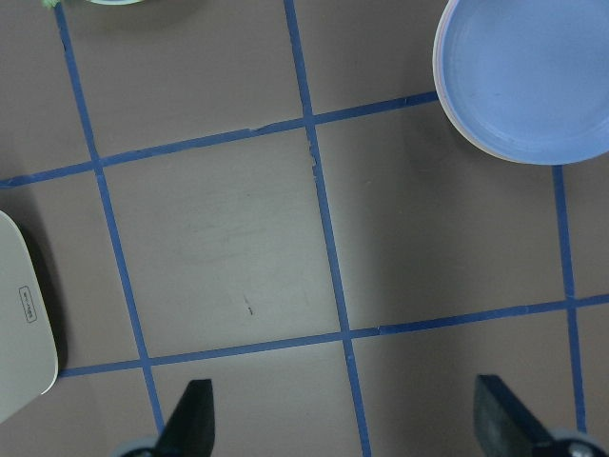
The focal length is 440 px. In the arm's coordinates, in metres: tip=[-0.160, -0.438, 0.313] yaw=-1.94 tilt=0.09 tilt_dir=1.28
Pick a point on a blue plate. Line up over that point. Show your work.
Blue plate: pixel (520, 66)
Spot straight below the gripper: (346, 247)
Error right in the picture ≈ 0.170 m
Error up in the picture ≈ 0.177 m
Picture right, in the arm's axes = (cos(yaw), sin(yaw)) = (cos(-1.94), sin(-1.94)) = (-0.361, -0.933)
Picture up, in the arm's axes = (-sin(yaw), cos(yaw)) = (0.933, -0.361)
Move = error right × picture right + error up × picture up = 0.170 × (-0.361, -0.933) + 0.177 × (0.933, -0.361) = (0.104, -0.223) m
Goal = tip + move = (-0.160, -0.438) + (0.104, -0.223) = (-0.056, -0.661) m
Distance to move = √(0.104² + (-0.223)²) = 0.246 m
Lined up already (within 0.02 m)? 0.246 ≥ 0.02, so no
